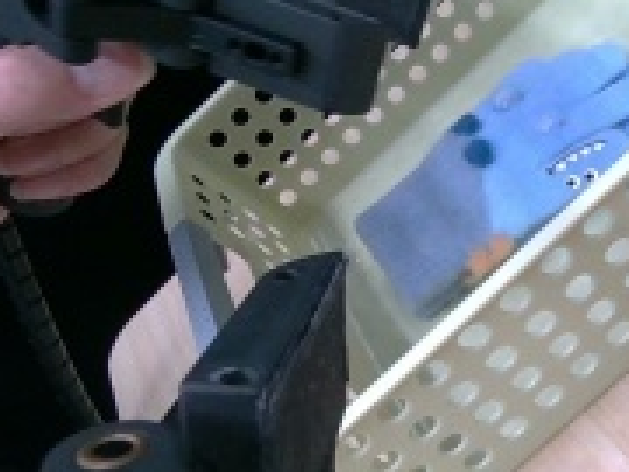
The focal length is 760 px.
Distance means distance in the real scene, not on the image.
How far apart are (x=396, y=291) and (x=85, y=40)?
17.6 centimetres

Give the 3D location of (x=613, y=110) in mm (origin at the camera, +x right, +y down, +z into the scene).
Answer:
(117, -50, 283)

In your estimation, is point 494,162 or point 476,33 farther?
point 476,33

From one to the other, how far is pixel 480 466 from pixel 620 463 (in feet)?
0.145

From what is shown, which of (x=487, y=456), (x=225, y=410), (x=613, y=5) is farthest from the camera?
(x=613, y=5)

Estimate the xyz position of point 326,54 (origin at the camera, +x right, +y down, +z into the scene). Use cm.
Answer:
(0.4, -4.3, 18.1)

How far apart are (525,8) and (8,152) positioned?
0.249 meters

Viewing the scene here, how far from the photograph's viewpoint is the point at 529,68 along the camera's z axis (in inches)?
12.98

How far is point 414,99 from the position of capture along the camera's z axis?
38.5cm

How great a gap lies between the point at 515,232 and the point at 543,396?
70 millimetres

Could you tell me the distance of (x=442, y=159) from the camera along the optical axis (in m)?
0.310

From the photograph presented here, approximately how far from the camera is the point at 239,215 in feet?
1.178

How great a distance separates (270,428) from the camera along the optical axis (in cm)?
7.3

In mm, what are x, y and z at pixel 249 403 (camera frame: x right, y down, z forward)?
(-6, 16, 72)

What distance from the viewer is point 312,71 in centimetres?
18.6

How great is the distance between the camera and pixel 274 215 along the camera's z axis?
38.9 centimetres

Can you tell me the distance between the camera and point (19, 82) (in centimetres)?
22.9

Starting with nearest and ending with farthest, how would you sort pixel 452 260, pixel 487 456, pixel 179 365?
1. pixel 487 456
2. pixel 452 260
3. pixel 179 365

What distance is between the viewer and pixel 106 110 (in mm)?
249

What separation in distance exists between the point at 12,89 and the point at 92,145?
36mm

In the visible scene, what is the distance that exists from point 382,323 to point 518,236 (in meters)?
0.073

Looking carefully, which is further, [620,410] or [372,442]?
[620,410]

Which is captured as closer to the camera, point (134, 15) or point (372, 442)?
point (134, 15)
